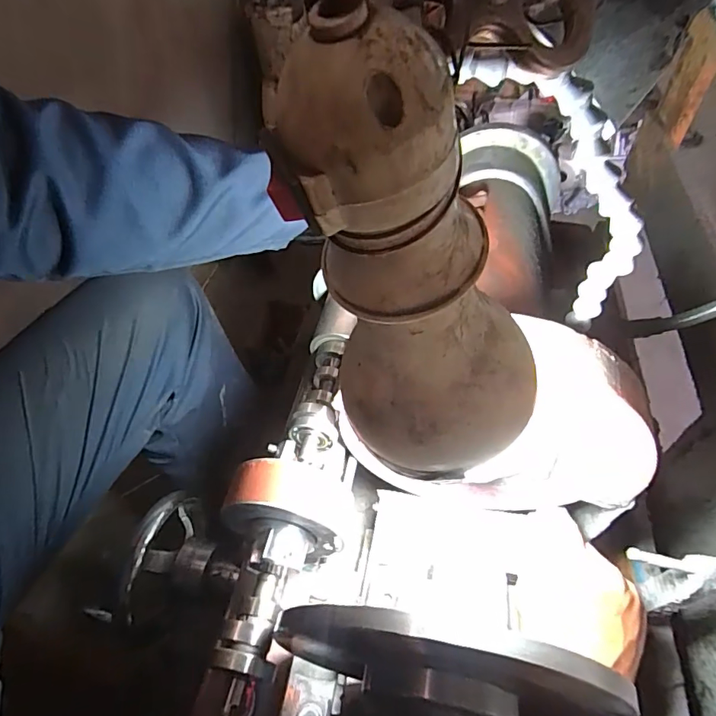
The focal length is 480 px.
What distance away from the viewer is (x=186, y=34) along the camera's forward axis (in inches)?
59.32

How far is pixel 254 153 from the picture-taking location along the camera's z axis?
357mm

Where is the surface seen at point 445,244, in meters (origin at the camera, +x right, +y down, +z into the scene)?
(0.020, -0.026, 0.108)

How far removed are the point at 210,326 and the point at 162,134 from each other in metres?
0.283

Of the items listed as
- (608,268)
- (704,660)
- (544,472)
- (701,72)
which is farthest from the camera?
(701,72)

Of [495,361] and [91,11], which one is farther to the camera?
[91,11]

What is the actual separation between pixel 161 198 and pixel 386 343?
0.893ft

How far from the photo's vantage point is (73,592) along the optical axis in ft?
3.088

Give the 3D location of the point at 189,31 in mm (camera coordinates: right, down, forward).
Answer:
(-531, -1027, 1506)

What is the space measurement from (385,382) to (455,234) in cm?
6.0

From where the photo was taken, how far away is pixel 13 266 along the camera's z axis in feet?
1.095

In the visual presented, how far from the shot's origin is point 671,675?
396 millimetres

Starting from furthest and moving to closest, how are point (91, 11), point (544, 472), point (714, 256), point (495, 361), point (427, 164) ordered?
point (91, 11) > point (714, 256) > point (544, 472) > point (495, 361) > point (427, 164)

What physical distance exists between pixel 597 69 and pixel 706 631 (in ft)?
1.632

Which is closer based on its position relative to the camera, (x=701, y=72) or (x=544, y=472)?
(x=544, y=472)

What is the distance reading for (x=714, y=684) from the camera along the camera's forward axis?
427mm

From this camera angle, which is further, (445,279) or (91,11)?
(91,11)

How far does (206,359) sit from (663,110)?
837 millimetres

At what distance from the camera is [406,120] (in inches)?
3.06

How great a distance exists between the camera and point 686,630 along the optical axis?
0.473 meters

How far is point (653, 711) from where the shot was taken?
385 millimetres

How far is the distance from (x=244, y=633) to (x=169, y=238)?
27.0 centimetres

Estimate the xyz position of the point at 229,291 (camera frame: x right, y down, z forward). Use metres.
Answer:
(-0.410, -0.213, 1.528)
